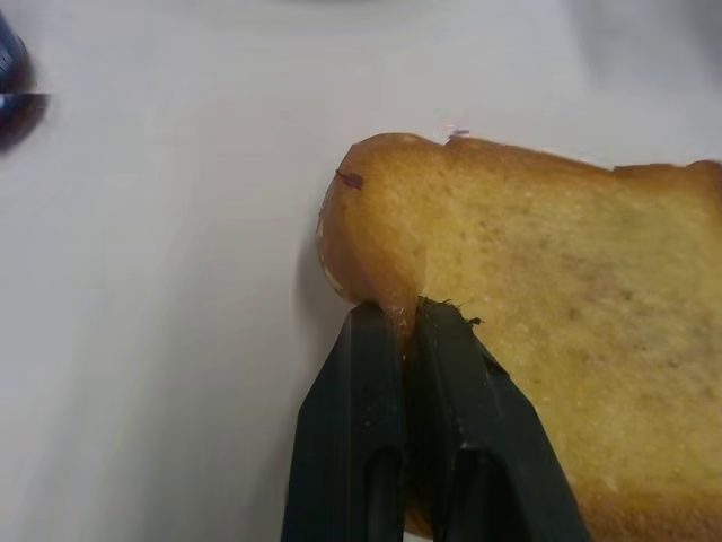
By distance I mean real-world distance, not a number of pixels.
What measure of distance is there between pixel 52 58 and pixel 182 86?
2.11 inches

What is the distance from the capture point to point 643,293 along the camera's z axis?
0.12 m

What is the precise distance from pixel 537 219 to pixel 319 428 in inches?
3.53

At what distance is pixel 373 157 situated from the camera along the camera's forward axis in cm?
11.2

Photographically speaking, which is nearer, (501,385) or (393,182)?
(501,385)

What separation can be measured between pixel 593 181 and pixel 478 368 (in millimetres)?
92

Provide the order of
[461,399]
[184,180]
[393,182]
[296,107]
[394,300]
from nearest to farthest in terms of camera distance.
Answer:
[461,399], [394,300], [393,182], [184,180], [296,107]

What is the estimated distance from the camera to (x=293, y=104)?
172 mm

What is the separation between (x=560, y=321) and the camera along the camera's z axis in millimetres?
110

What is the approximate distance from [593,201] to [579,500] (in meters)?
0.08

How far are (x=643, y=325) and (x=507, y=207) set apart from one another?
46 millimetres

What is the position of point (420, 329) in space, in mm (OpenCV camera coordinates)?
(10, 10, 81)

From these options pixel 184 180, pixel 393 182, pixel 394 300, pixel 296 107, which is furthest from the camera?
pixel 296 107

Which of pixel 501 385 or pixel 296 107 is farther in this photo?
pixel 296 107

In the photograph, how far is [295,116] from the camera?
16.9 centimetres

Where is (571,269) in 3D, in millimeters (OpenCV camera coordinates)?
(55, -1, 118)

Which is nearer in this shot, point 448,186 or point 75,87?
point 448,186

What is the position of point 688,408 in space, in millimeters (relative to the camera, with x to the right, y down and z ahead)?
(76, 31, 103)

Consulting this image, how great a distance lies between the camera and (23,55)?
0.15m

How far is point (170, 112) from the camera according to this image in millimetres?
165

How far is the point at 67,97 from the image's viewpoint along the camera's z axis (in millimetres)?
165

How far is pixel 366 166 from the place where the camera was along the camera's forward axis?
109mm
